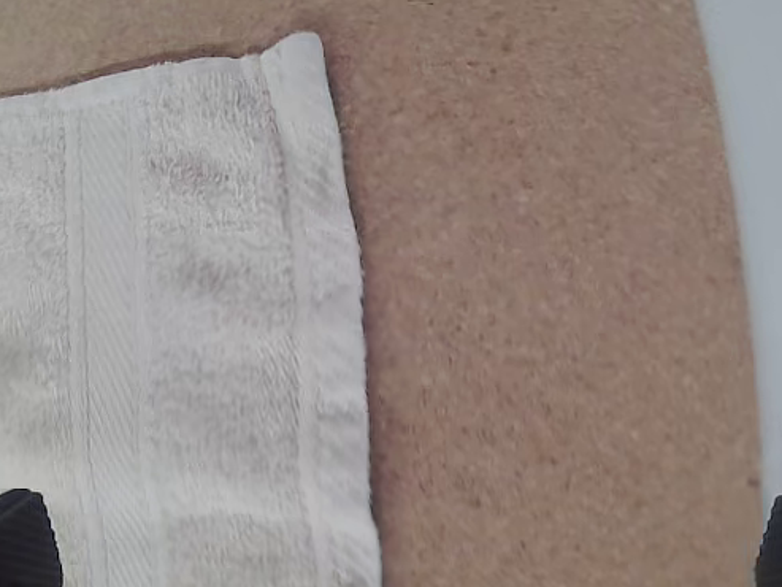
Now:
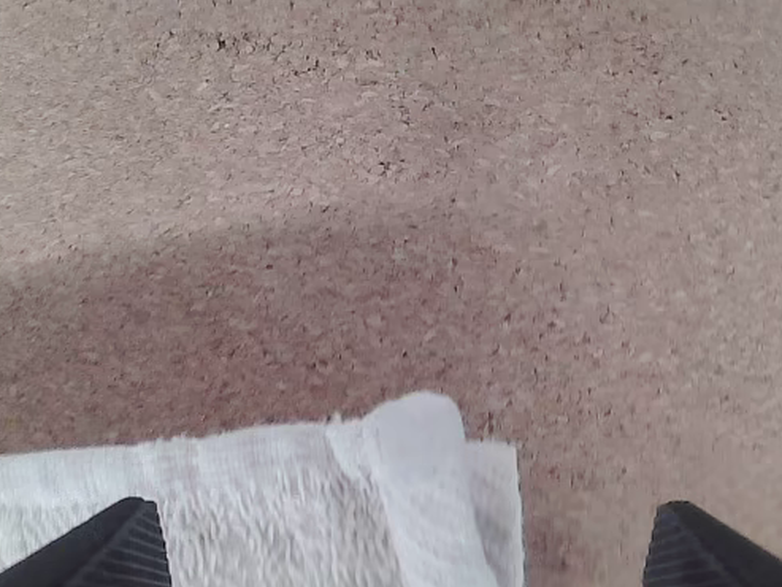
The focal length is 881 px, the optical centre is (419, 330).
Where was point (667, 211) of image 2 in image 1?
[533, 254]
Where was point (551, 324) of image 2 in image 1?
[460, 327]
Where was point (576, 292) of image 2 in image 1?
[475, 307]
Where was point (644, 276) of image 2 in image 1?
[519, 296]
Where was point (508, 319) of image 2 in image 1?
[433, 324]
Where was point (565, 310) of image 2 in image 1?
[468, 318]
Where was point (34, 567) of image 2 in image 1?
on the gripper
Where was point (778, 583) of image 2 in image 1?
on the gripper
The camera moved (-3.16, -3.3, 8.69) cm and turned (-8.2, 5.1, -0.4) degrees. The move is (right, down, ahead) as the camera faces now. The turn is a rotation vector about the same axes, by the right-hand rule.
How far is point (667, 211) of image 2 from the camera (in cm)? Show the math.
Same point in image 1: (533, 254)
Lens distortion: too large to triangulate
Estimated depth: about 14.1 cm
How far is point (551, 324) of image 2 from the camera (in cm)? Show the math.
Same point in image 1: (460, 327)
Lens distortion: small
Without the rotation = (460, 327) rotated by (8.2, -5.1, 0.4) degrees = (382, 200)
Shift in x = 382 - 551 = -169 px
Pixels from centre = 382 - 419 = -37 px
Depth = (focal length * move right - pixels from centre * move ahead) / shift = (881 * (-3.16) - (-37) * 8.69) / (-169) = (-2783.96 - (-321.53)) / (-169) = -2462.43 / (-169) = 14.6 cm
